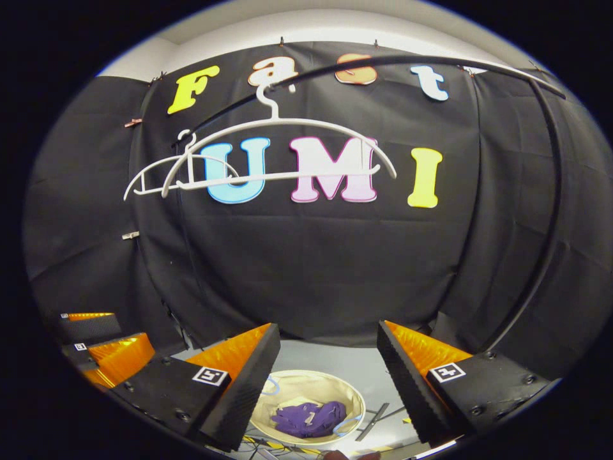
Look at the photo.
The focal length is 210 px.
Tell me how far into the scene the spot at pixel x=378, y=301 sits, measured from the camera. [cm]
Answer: 93.4 cm
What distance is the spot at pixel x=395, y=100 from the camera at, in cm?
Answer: 67.8 cm
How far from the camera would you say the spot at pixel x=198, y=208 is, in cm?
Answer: 83.5 cm
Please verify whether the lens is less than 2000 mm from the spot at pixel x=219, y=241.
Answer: yes
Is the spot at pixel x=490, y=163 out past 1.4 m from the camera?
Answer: no
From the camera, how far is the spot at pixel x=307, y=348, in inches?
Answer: 43.2 in
